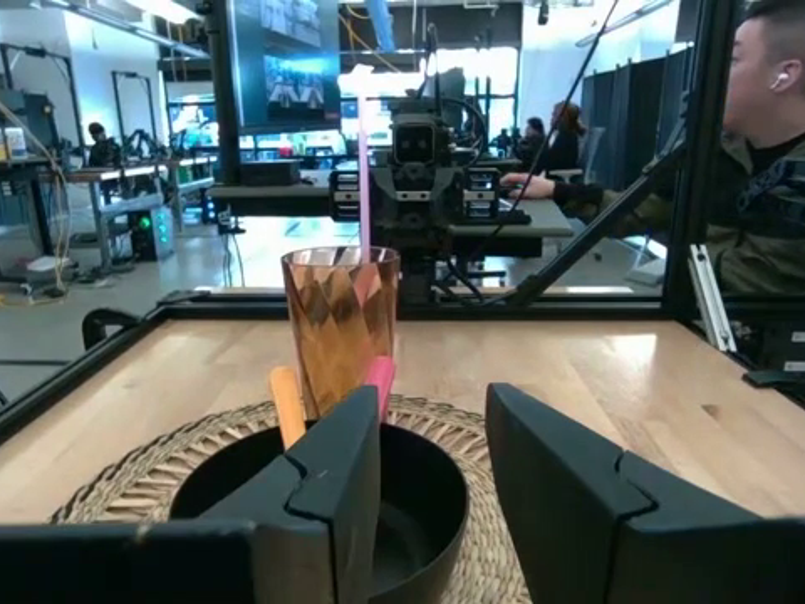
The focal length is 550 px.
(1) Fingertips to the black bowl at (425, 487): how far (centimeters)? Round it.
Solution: 24 cm
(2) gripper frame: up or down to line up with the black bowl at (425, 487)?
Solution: Down
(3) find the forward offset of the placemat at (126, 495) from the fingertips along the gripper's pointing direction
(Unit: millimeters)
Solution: 225 mm
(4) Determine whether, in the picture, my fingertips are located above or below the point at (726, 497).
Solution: Above
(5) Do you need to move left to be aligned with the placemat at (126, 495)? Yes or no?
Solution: Yes
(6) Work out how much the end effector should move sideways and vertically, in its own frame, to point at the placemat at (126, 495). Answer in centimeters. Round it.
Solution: Left: 19 cm / down: 21 cm
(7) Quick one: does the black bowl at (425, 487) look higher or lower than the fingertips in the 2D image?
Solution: Lower
